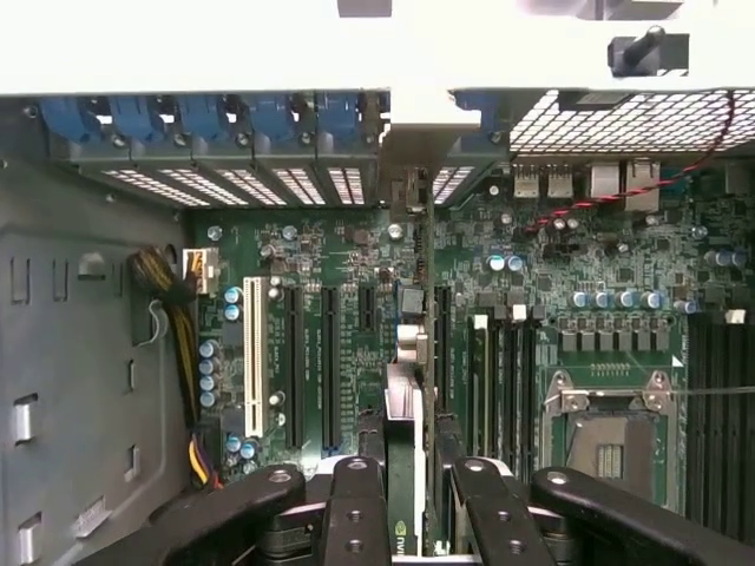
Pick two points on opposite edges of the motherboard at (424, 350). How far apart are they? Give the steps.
Real size ≈ 27.1 cm
Opposite edges: (203, 357), (689, 342)
Size in the image = √((689 - 203)² + (357 - 342)²) = 486 px
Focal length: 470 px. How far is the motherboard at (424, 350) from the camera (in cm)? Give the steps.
Depth = focal length · real size / size in the image = 470 · 27.1 / 486 = 26.2 cm
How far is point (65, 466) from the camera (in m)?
0.160
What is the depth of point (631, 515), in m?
0.085
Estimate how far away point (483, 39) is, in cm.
10.8
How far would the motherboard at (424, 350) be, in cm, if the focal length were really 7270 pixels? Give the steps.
Depth = focal length · real size / size in the image = 7270 · 27.1 / 486 = 405.4 cm
